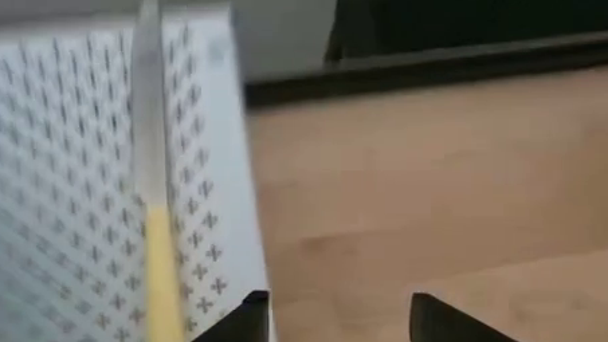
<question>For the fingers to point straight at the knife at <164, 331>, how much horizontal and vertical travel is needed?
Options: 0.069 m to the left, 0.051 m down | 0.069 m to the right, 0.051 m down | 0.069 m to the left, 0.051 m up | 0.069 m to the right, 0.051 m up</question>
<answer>0.069 m to the left, 0.051 m down</answer>
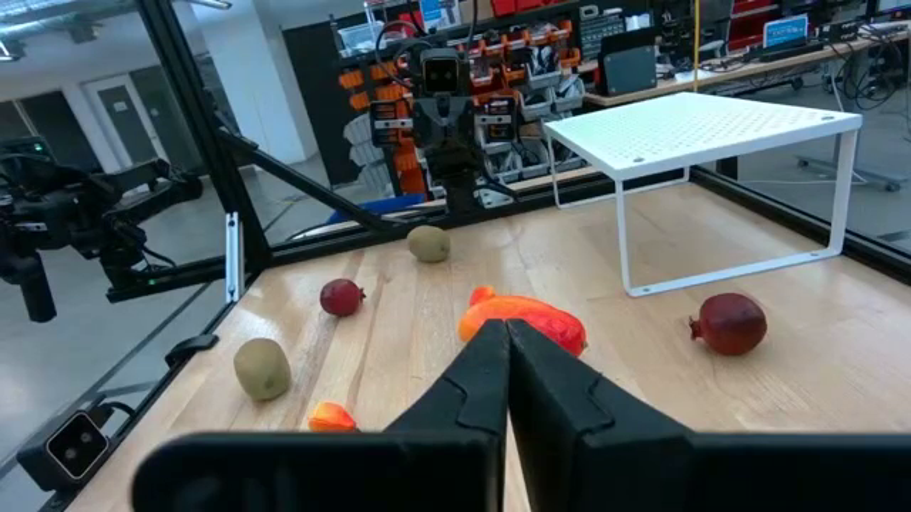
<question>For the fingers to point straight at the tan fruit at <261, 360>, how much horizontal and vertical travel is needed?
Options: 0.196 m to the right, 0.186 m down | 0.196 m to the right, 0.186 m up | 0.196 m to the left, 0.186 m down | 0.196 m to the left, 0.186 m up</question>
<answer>0.196 m to the left, 0.186 m down</answer>
